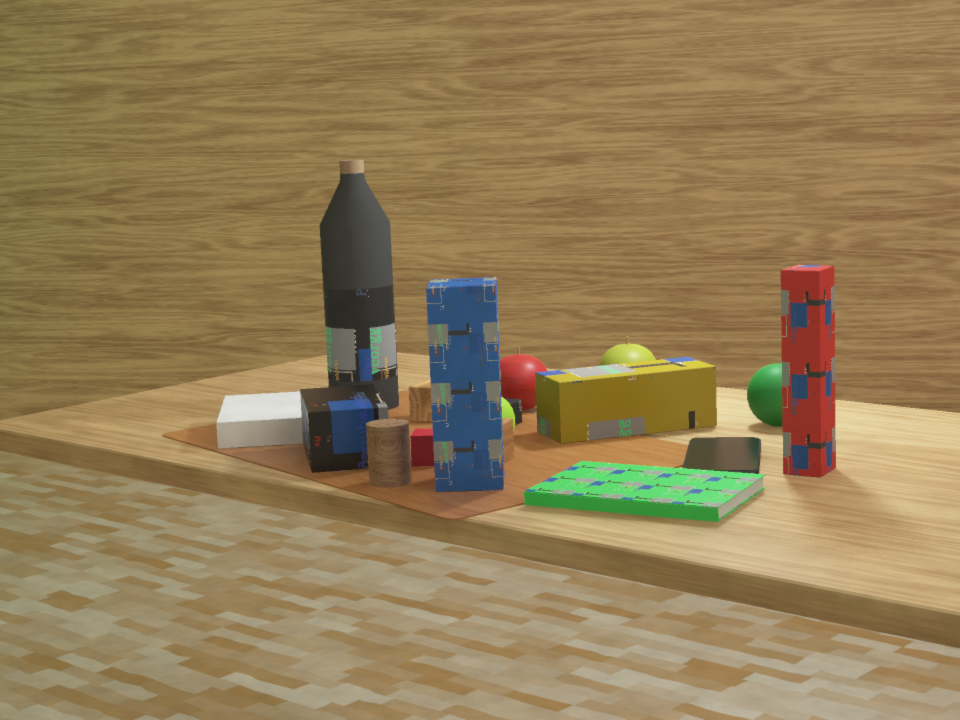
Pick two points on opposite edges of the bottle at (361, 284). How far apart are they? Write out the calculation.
Physical size ≈ 8.5 cm
Edge pixels: (323, 286), (392, 283)
Apparent size = √((392 - 323)² + (286 - 283)²) = 69 px
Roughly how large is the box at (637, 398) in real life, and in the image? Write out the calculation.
Physical size ≈ 20.6 cm
Edge pixels: (536, 409), (715, 391)
Apparent size = √((715 - 536)² + (409 - 391)²) = 180 px
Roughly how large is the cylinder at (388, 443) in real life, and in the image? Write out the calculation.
Physical size ≈ 6.9 cm
Edge pixels: (387, 419), (390, 487)
Apparent size = √((390 - 387)² + (487 - 419)²) = 68 px
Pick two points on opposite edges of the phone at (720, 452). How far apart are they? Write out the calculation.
Physical size ≈ 7.8 cm
Edge pixels: (687, 450), (760, 455)
Apparent size = √((760 - 687)² + (455 - 450)²) = 73 px
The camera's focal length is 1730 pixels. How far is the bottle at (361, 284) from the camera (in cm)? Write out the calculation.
Depth = focal length × physical size / apparent size = 1730 × 8.5 / 69 = 213.1 cm
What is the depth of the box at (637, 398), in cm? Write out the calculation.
Depth = focal length × physical size / apparent size = 1730 × 20.6 / 180 = 198.0 cm
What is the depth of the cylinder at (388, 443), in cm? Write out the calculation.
Depth = focal length × physical size / apparent size = 1730 × 6.9 / 68 = 175.5 cm
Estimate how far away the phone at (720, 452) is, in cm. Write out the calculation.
Depth = focal length × physical size / apparent size = 1730 × 7.8 / 73 = 184.8 cm
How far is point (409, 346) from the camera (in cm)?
526.2
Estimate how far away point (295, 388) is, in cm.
235.2
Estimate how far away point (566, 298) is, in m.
5.123
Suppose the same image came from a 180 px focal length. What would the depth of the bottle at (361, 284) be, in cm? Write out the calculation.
Depth = focal length × physical size / apparent size = 180 × 8.5 / 69 = 22.2 cm
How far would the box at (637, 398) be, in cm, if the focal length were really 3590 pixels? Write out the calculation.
Depth = focal length × physical size / apparent size = 3590 × 20.6 / 180 = 410.9 cm
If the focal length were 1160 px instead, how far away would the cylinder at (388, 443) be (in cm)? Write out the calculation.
Depth = focal length × physical size / apparent size = 1160 × 6.9 / 68 = 117.7 cm
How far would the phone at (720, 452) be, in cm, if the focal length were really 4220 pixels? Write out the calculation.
Depth = focal length × physical size / apparent size = 4220 × 7.8 / 73 = 450.9 cm
